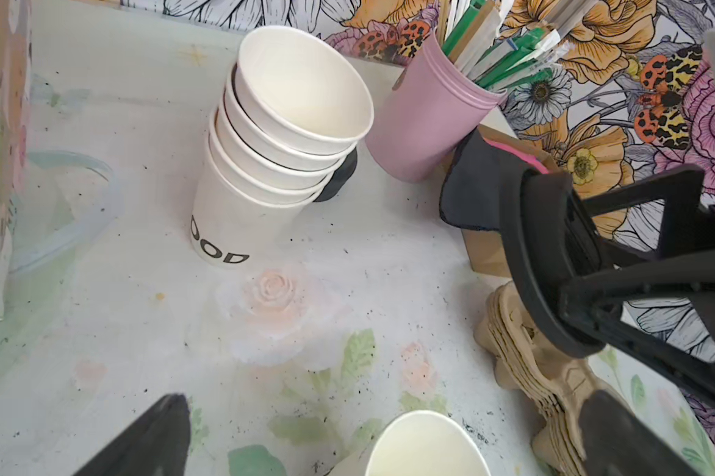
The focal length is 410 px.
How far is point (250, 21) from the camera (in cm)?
55.7
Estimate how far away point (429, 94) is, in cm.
45.7
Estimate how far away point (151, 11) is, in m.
0.485
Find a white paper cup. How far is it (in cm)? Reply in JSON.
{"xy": [302, 93], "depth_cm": 27.5}
